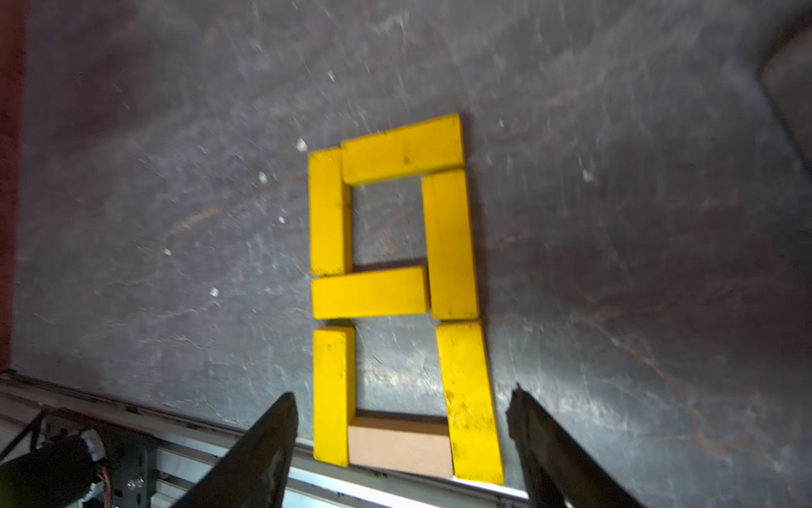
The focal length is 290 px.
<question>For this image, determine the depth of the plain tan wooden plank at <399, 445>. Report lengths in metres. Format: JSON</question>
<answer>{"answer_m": 0.196}</answer>
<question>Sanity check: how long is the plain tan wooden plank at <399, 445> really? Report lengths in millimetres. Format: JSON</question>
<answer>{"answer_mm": 73}</answer>
